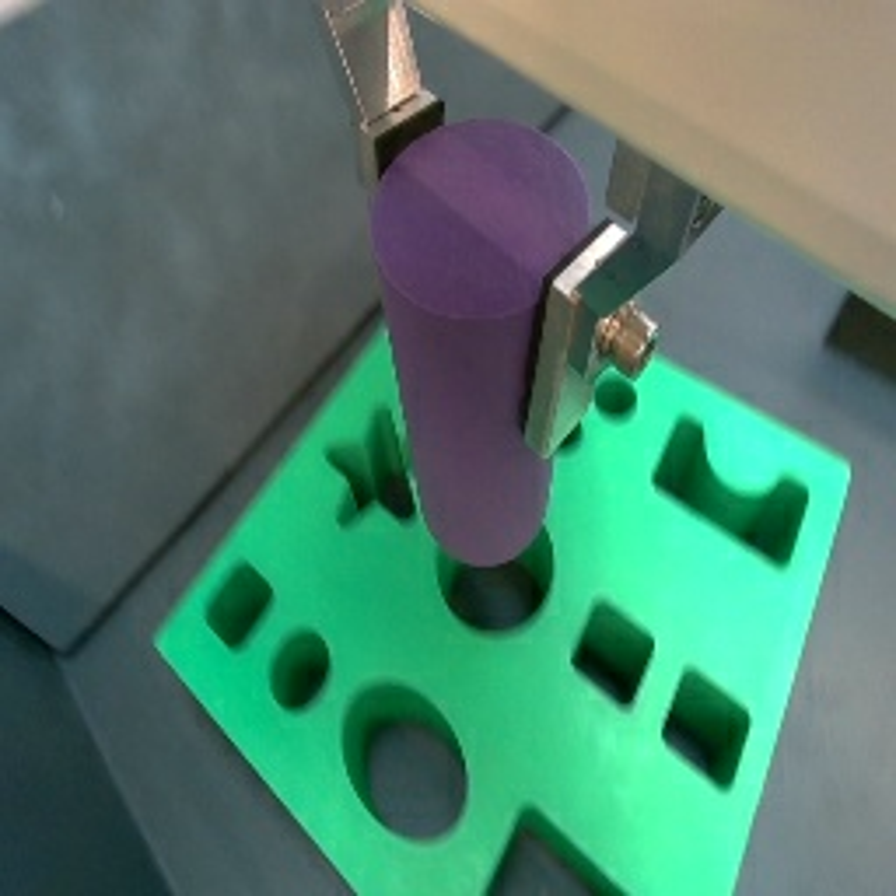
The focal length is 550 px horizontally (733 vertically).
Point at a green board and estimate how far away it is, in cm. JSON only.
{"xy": [624, 715], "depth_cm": 21.6}
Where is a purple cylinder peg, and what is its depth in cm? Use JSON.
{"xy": [467, 225], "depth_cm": 12.1}
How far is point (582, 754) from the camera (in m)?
0.211
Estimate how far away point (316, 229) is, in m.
0.369
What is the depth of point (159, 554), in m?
0.325
